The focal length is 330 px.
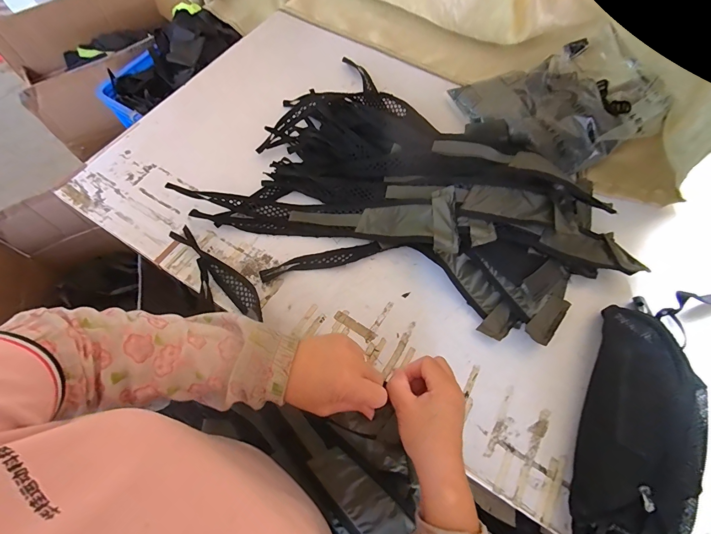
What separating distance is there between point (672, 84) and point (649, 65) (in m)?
0.057

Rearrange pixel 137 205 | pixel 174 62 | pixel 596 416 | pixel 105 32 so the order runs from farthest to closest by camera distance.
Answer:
1. pixel 105 32
2. pixel 174 62
3. pixel 137 205
4. pixel 596 416

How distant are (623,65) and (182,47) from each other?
3.517ft

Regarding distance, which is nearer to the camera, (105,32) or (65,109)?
(65,109)

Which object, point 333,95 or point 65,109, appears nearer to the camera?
point 333,95

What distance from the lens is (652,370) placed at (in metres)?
0.401

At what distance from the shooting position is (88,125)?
107.0 cm

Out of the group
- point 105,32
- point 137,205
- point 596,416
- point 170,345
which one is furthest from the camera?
point 105,32

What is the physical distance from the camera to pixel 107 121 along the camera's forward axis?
1.091 meters

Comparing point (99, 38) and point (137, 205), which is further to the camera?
point (99, 38)

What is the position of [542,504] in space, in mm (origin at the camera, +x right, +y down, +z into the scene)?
(227, 288, 405)

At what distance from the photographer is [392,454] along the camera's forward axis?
1.394 feet

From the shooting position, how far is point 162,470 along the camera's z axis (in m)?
0.238

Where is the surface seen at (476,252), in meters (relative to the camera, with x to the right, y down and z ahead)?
(0.181, -0.022, 0.498)

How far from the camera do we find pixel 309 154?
24.29 inches

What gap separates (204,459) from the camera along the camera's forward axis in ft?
0.886

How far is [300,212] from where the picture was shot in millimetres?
574

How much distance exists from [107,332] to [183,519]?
0.558 feet

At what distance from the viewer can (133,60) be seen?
0.962 m

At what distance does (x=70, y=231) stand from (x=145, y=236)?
2.254 feet

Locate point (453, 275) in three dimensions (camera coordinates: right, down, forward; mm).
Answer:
(147, 13, 500)

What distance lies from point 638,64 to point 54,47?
1697 mm

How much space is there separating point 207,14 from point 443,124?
887 millimetres
